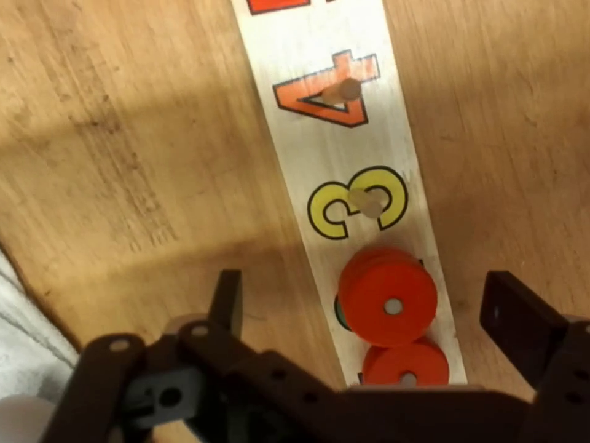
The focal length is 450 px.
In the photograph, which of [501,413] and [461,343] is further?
[461,343]

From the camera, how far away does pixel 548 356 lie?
12.6 centimetres

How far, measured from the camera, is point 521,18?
183mm

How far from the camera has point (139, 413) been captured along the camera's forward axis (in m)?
0.108

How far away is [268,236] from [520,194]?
11.2cm

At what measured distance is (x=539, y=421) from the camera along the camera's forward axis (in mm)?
77

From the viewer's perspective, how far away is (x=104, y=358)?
0.100 meters

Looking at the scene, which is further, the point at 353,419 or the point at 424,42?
the point at 424,42

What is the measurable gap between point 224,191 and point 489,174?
115 millimetres

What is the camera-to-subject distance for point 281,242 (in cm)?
20.1

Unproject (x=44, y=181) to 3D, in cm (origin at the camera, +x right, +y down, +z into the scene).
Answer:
(-10.7, -1.7, 19.0)

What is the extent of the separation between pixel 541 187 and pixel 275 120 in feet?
0.390

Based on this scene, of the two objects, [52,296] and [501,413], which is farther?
[52,296]

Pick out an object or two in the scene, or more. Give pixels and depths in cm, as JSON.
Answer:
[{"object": "pale rectangular wooden board", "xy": [335, 147], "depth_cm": 19.0}]

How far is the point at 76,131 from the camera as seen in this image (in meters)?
0.186

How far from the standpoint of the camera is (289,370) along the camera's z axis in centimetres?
9.2

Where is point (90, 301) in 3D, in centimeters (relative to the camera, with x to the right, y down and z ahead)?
(-9.4, 3.7, 20.3)

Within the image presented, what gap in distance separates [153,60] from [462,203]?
0.144m
